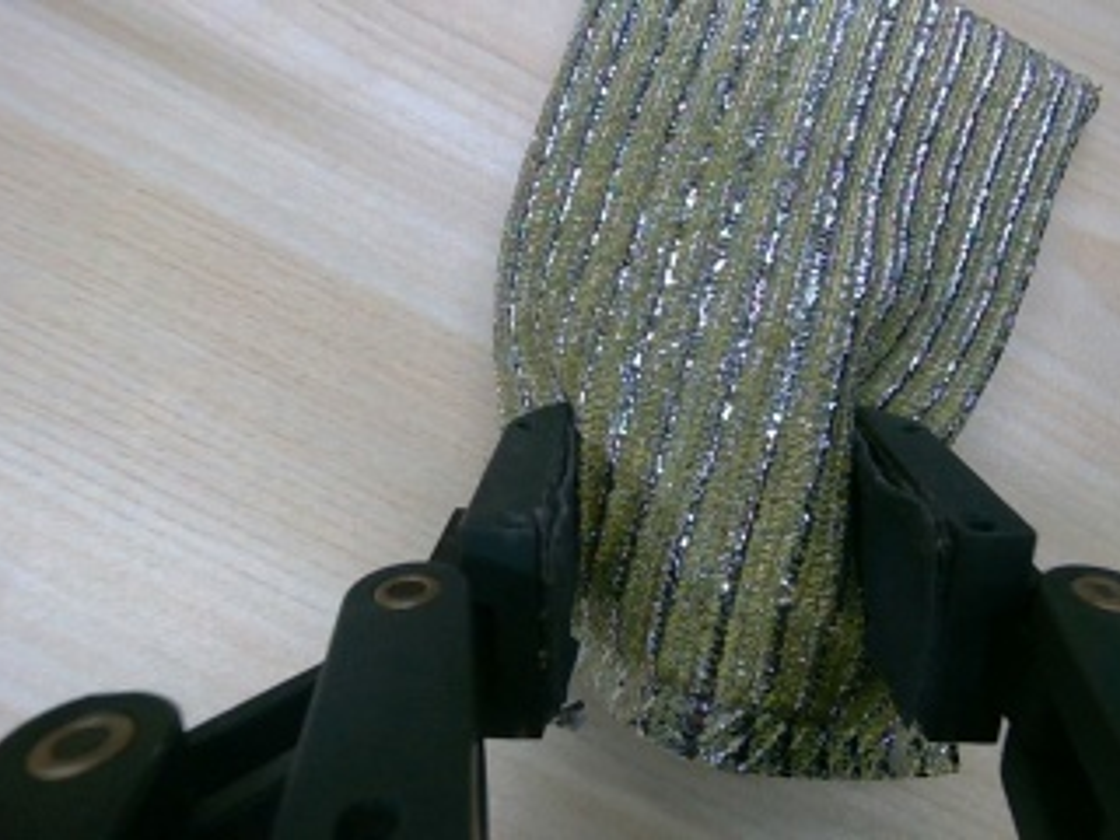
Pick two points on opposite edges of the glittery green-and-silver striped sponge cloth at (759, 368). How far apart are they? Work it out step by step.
Actual size ≈ 6.8 cm
Edge pixels: (498, 313), (964, 412)
Size in pixels = √((964 - 498)² + (412 - 313)²) = 476 px
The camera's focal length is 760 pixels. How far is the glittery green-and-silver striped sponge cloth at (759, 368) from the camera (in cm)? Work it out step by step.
Distance = focal length × actual size / size in pixels = 760 × 6.8 / 476 = 10.9 cm
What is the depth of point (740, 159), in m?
0.101
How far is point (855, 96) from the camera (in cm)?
10.3
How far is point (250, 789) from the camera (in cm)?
6.2
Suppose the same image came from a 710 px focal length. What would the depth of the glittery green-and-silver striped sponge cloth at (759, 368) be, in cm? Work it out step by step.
Distance = focal length × actual size / size in pixels = 710 × 6.8 / 476 = 10.1 cm
